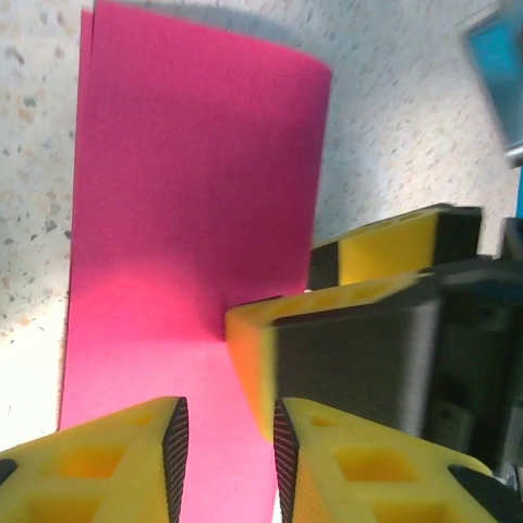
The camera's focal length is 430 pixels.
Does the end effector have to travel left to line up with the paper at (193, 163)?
Yes.

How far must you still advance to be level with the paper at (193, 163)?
Around 2.7 inches forward.

